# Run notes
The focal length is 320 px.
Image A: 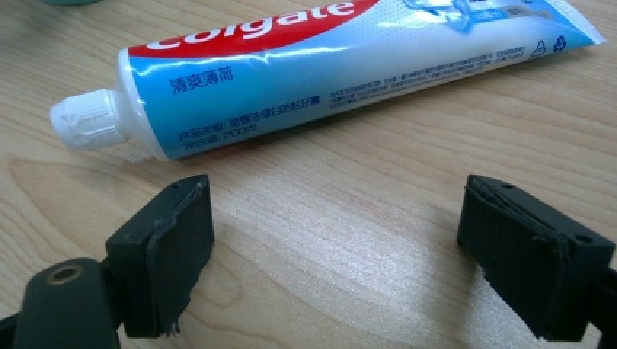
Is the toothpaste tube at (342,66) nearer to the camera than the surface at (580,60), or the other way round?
The toothpaste tube at (342,66)

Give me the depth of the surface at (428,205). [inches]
~4.3 inches

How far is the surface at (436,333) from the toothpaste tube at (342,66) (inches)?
~3.4 inches

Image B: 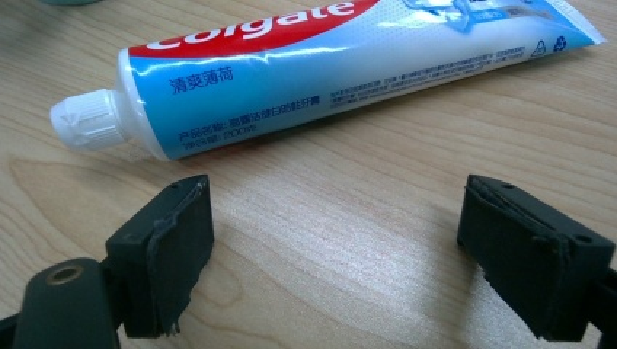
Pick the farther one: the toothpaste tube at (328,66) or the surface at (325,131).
The surface at (325,131)

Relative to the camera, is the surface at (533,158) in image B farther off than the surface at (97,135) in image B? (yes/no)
Yes

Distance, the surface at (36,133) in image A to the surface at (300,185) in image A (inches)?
~4.2 inches

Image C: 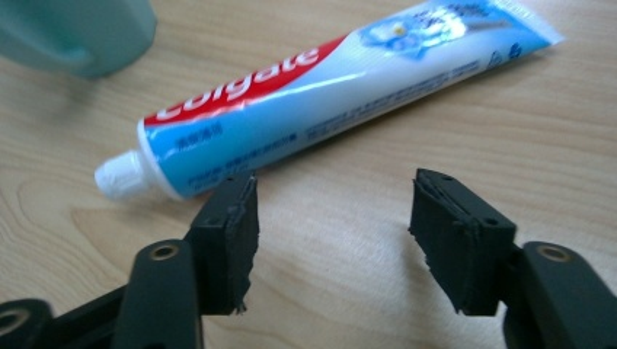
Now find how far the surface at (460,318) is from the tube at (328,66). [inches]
~4.2 inches

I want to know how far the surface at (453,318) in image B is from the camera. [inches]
~3.6 inches

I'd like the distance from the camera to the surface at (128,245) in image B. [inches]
~2.1 inches

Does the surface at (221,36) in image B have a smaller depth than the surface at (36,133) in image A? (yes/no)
Yes

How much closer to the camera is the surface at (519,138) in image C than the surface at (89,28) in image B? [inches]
0.8 inches

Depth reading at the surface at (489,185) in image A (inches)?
~3.2 inches

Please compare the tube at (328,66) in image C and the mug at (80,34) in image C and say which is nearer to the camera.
The tube

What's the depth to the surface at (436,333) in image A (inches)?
~3.6 inches

